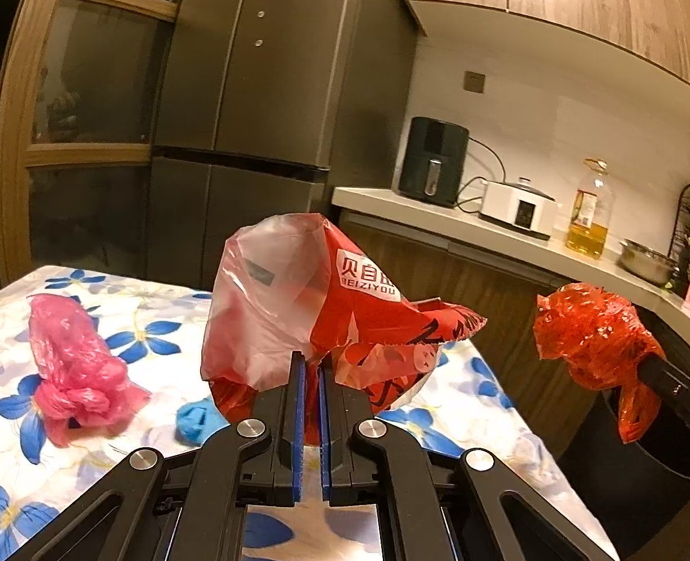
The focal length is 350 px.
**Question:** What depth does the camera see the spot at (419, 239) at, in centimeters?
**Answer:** The spot at (419, 239) sits about 90.0 cm away.

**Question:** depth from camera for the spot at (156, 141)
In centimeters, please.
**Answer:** Approximately 104.7 cm.

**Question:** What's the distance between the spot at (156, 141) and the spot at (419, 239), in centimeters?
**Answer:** I'd say 97.3 cm.

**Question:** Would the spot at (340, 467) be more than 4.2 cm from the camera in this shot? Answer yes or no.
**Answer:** Yes

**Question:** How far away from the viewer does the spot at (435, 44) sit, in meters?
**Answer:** Somewhere near 1.206 m.

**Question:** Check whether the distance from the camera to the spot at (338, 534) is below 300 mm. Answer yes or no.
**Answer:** Yes

